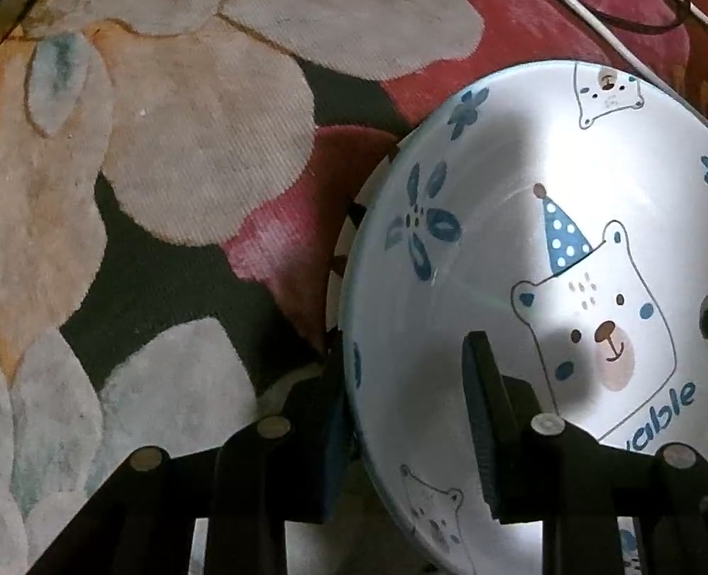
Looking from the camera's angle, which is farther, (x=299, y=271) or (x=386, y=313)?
(x=299, y=271)

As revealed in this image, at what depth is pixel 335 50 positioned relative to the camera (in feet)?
0.648

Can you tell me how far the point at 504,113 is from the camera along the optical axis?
12.9 centimetres

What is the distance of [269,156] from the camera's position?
18.8 cm

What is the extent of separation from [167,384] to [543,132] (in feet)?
0.593

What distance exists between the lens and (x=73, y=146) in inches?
7.09

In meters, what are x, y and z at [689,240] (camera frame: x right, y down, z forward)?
(0.141, -0.016, 0.145)

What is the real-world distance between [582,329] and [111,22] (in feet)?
0.926

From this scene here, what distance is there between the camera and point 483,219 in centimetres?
14.2

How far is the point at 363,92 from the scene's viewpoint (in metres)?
0.196

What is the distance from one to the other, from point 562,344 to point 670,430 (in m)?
0.068

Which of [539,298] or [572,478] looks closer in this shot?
[572,478]

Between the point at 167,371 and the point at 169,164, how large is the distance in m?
0.091

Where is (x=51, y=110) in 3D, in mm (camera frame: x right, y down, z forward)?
(-168, -86, 180)

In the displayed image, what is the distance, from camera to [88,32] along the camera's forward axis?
0.186 m

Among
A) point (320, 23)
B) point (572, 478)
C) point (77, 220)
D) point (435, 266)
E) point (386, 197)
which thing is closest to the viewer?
point (572, 478)

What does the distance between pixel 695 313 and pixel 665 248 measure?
3.4cm

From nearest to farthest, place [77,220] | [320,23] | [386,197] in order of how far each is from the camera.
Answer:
1. [386,197]
2. [77,220]
3. [320,23]

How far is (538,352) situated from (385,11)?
0.190 m

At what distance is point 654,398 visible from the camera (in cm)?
14.3

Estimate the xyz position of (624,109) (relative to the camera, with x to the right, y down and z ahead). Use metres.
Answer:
(0.102, -0.066, 0.133)

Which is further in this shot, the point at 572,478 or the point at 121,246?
the point at 121,246

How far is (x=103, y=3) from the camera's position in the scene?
189 millimetres
